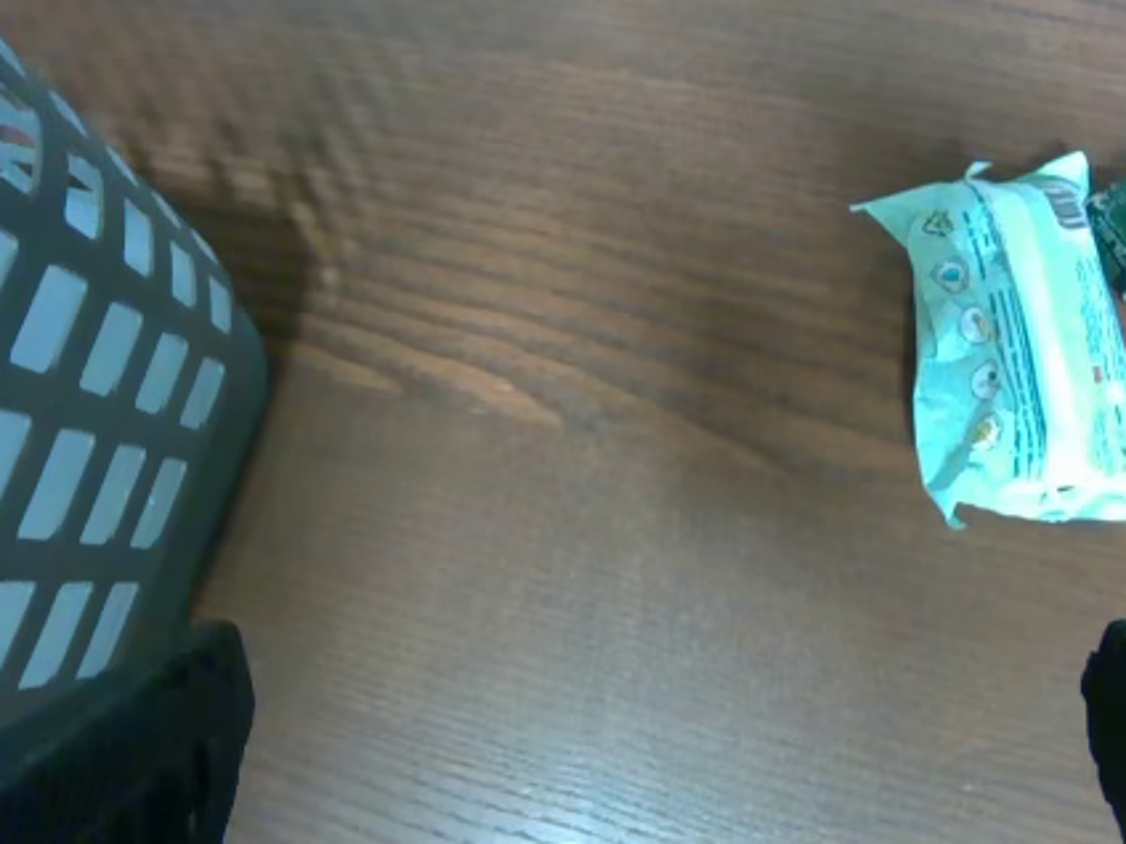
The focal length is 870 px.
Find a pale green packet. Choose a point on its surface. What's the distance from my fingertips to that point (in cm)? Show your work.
Where the fingertips would meet: at (655, 673), depth ≈ 9.5 cm
Pale green packet: at (1037, 447), depth ≈ 24.8 cm
Ahead = object depth − fingertip depth = 24.8 − 9.5 = 15.3 cm
Right of the fingertips ≈ 10.8 cm
Down from the fingertips ≈ -1.1 cm
Total distance = √(ahead² + right² + down²) = √(15.3² + 10.8² + (-1.1)²) = 18.8 cm
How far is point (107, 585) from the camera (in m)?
0.232
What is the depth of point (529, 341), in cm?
31.0
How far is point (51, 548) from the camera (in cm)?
20.6
